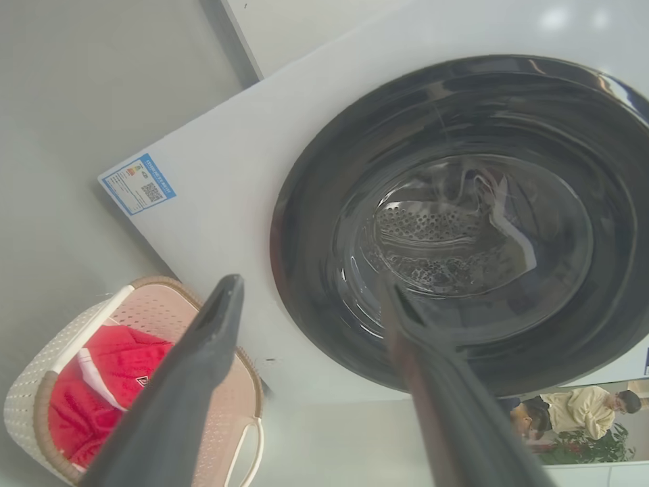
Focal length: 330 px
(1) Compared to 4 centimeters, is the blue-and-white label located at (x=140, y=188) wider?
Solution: yes
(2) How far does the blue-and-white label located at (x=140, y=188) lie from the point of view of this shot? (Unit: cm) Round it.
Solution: 48 centimeters
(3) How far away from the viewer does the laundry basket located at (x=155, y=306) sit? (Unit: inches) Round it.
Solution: 18 inches
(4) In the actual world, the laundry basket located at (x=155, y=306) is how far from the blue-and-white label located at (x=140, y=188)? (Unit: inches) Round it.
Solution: 7 inches
